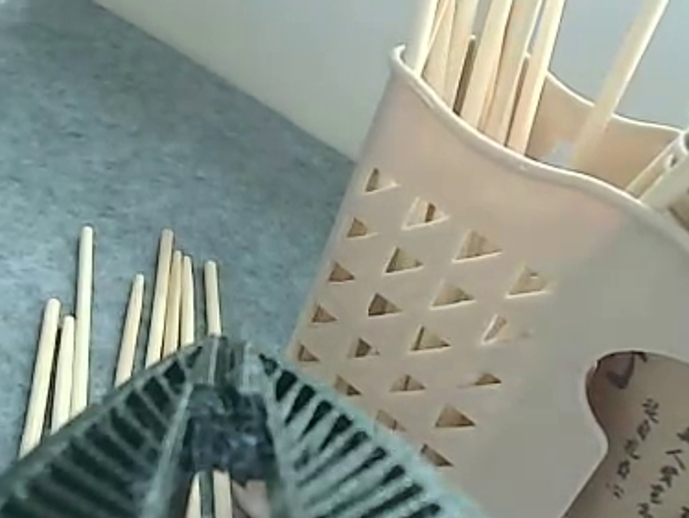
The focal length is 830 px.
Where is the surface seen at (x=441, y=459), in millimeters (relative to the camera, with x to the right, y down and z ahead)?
(26, 55, 234)

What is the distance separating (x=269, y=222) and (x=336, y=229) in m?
0.206

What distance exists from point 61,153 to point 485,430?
282 mm

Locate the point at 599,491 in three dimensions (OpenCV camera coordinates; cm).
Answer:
(6.4, 5.8, 22.0)

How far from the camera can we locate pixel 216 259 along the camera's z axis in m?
0.388

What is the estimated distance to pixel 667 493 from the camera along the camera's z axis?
20.8cm

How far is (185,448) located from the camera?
4.11 inches

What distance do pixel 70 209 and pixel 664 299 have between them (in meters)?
0.276

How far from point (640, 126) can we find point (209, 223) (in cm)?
22.8

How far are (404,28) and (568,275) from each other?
1.101 feet

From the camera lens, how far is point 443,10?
0.218 meters

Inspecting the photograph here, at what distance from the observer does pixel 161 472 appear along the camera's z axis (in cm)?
9.7

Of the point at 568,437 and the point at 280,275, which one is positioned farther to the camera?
the point at 280,275

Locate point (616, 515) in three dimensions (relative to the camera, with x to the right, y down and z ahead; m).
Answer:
(0.067, 0.063, 0.218)

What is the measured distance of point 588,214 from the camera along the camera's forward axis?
0.612ft

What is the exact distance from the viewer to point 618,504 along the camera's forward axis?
0.217 meters

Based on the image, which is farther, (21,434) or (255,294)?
(255,294)

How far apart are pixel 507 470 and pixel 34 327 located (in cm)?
18.3

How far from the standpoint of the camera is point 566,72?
46.0 cm

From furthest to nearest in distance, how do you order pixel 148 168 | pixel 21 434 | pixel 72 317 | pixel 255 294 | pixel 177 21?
pixel 177 21
pixel 148 168
pixel 255 294
pixel 72 317
pixel 21 434

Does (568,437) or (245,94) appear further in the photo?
(245,94)

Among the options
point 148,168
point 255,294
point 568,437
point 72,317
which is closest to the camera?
point 568,437

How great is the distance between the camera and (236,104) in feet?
1.781
